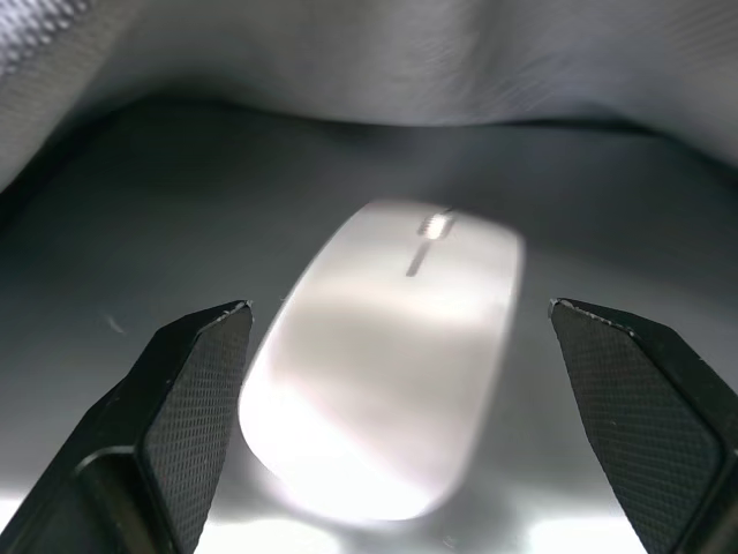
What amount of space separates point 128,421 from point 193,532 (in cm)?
2.2

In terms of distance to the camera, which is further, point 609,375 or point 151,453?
point 609,375

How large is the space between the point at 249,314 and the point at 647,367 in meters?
0.076

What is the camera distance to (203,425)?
72 mm

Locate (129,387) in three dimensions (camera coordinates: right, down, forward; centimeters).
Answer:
(-3.4, 1.6, 6.4)

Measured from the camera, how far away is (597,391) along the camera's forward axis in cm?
8.3

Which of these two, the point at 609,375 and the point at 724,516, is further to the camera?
the point at 609,375

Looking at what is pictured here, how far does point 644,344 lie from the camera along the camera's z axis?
7.3cm

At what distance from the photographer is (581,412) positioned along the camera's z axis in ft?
0.293

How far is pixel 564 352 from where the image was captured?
9.8 centimetres

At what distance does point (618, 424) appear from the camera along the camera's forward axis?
0.250 ft

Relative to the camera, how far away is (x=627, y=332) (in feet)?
0.248

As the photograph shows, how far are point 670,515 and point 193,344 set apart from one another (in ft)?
0.244

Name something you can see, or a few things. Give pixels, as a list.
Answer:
- mouse (388, 359)

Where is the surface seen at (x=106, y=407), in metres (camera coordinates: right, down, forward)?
(-0.035, 0.018, 0.061)

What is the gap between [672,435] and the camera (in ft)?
0.208
